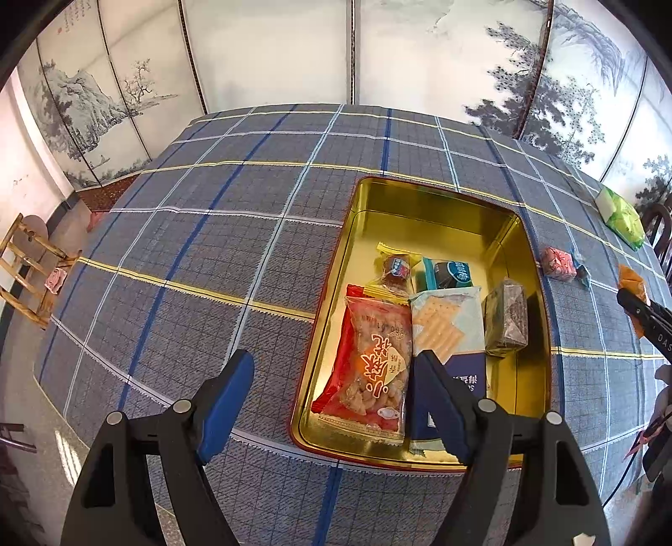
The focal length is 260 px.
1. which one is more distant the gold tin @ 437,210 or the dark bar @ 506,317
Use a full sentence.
Measured from the camera, the farther of the gold tin @ 437,210 and the dark bar @ 506,317 is the gold tin.
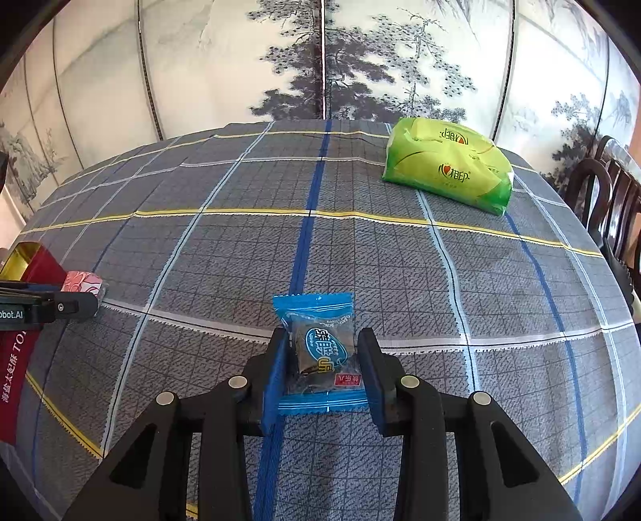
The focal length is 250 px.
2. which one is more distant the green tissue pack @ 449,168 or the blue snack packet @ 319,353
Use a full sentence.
Measured from the camera, the farther of the green tissue pack @ 449,168 and the blue snack packet @ 319,353 is the green tissue pack.
